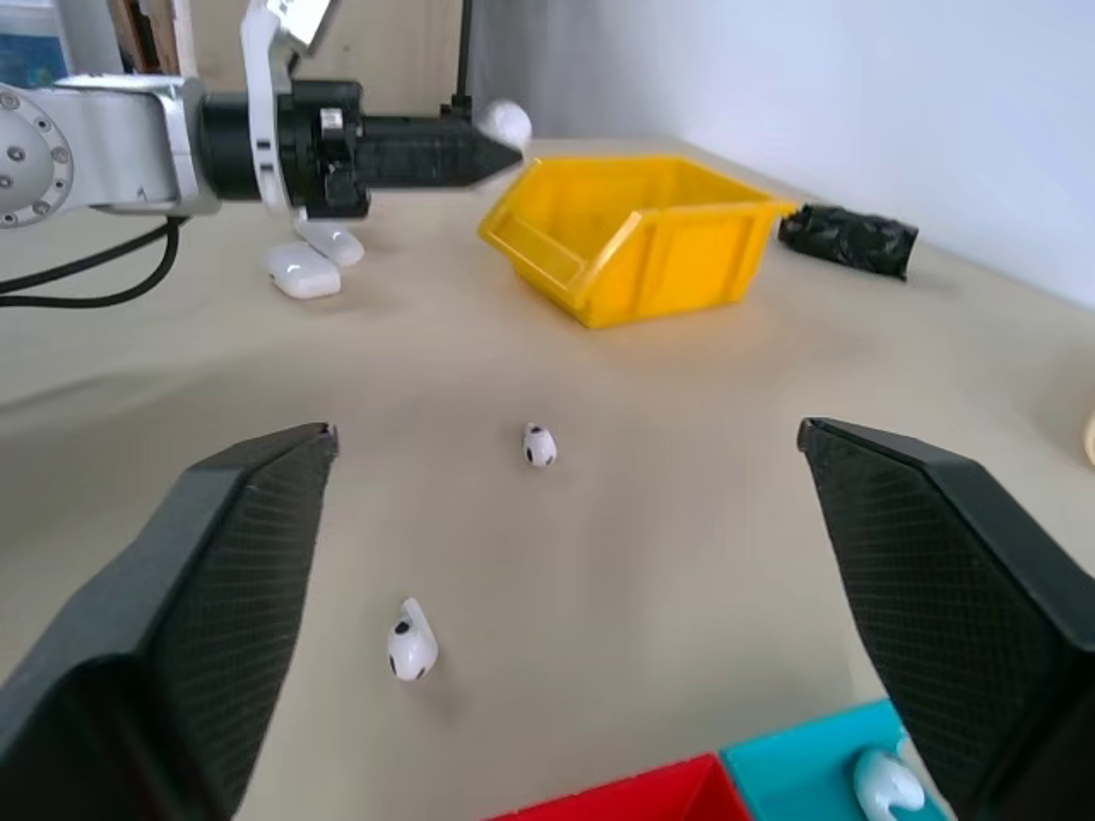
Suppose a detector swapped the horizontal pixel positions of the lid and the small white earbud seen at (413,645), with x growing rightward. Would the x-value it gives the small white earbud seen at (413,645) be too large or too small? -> too large
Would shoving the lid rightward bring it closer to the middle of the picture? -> no
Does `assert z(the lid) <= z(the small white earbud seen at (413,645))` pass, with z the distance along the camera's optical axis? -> yes
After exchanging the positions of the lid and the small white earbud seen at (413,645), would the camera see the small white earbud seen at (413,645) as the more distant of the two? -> no
